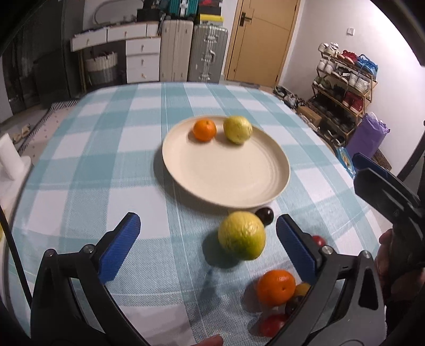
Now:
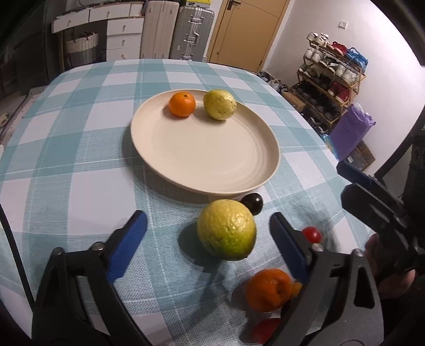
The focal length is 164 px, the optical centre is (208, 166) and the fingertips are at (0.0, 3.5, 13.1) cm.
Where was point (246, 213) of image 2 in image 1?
[257, 221]
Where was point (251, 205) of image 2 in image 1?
[263, 217]
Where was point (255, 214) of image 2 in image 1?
[266, 224]
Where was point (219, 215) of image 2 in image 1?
[235, 223]
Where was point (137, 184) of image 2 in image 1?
[168, 200]
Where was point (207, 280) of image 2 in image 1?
[224, 278]
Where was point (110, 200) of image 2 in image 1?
[145, 212]
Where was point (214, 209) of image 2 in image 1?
[232, 218]
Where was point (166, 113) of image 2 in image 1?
[191, 138]
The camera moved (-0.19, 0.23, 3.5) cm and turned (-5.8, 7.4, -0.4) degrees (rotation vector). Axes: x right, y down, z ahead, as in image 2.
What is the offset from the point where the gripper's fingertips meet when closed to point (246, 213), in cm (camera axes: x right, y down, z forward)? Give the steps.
Match in image 1: (257, 221)
Lens distortion: too large to triangulate
Estimated depth ≈ 11.6 cm
Right of the camera ≈ 2.8 cm
Down from the camera ≈ 3.5 cm
From the fingertips = (right, down, depth) - fingertips = (2.8, 3.5, 11.6) - (0.0, 3.5, 13.1) = (2.8, 0.0, -1.5) cm
If I closed now, would that point be between the fingertips? maybe
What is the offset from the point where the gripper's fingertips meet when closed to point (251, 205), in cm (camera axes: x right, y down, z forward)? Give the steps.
Match in image 1: (263, 217)
Lens distortion: too large to triangulate
Estimated depth ≈ 15.1 cm
Right of the camera ≈ 4.2 cm
Down from the camera ≈ 3.8 cm
From the fingertips = (right, down, depth) - fingertips = (4.2, 3.8, 15.1) - (0.0, 3.5, 13.1) = (4.2, 0.3, 2.0) cm
If I closed now, would that point be between the fingertips? no
